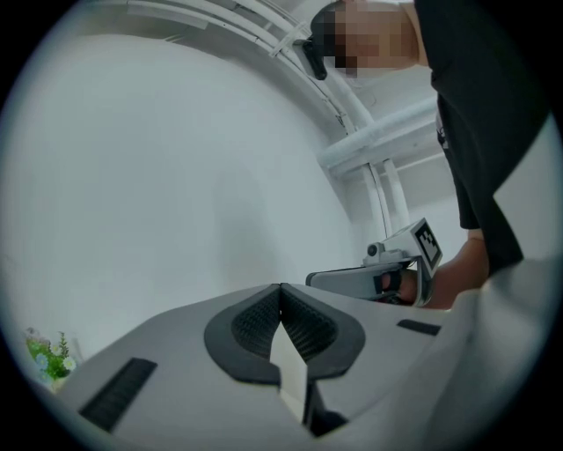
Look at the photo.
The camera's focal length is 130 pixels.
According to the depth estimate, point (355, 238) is 130.3 cm from the camera.
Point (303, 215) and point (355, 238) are 83.6 cm apart.
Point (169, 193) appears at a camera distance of 36.9 cm.
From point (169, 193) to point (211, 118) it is 45.0 cm.
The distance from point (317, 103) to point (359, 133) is 136.4 cm.
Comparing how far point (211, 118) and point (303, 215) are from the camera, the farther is point (303, 215).
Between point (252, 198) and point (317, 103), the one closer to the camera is point (252, 198).
